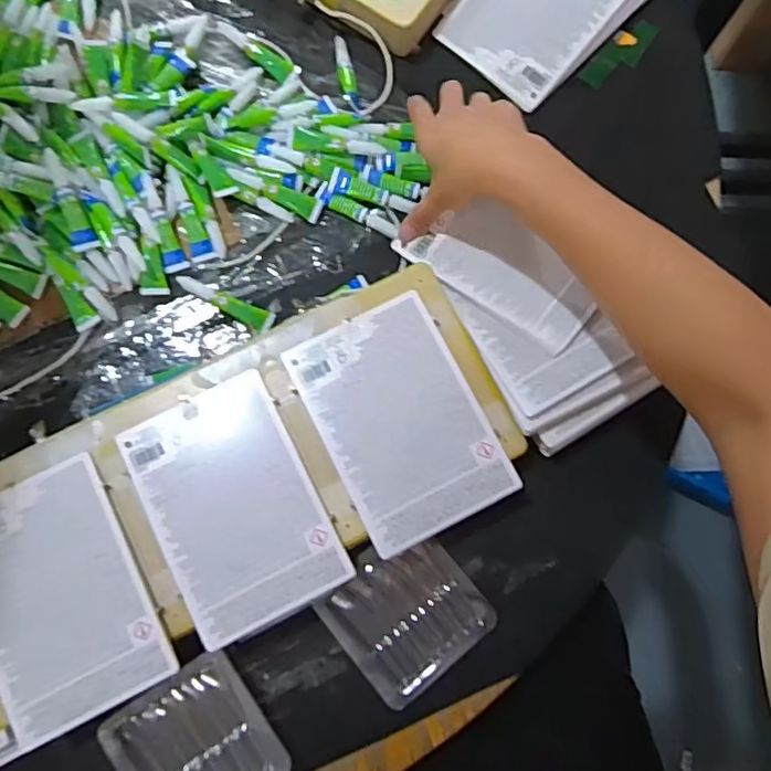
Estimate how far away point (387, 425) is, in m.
0.459
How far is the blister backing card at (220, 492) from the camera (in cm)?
44.9
